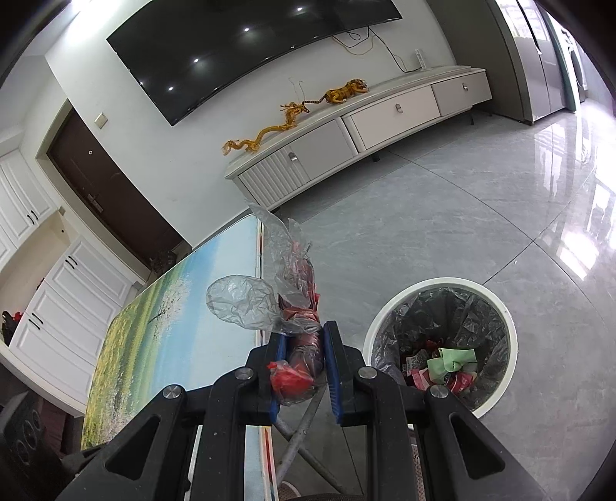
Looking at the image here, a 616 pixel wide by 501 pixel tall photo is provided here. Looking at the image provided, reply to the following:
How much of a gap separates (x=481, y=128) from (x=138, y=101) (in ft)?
6.821

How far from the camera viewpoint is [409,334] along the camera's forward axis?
384 millimetres

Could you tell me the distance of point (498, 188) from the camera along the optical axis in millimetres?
682

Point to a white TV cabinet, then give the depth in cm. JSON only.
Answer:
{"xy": [347, 143], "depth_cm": 105.3}

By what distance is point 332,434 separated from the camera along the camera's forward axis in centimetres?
49.4

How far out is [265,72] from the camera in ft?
3.131

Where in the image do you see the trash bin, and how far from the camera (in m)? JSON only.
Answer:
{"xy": [501, 308], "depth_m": 0.259}

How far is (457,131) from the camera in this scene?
1060 mm

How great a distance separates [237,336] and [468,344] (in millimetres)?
347

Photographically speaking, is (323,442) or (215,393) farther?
(323,442)

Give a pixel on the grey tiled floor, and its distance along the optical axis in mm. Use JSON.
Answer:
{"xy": [462, 200], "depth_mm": 752}

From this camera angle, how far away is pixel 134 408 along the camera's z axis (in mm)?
224

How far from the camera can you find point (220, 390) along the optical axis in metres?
0.068

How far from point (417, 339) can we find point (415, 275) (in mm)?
335

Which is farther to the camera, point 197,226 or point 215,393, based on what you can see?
point 197,226

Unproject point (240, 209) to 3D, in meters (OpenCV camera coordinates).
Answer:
(-0.413, -0.388, 1.482)

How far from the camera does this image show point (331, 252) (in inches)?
37.11

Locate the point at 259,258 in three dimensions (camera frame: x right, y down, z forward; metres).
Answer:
(-0.055, -0.013, 0.291)

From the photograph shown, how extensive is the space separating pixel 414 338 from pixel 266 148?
3.284ft

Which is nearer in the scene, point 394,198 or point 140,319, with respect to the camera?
point 140,319
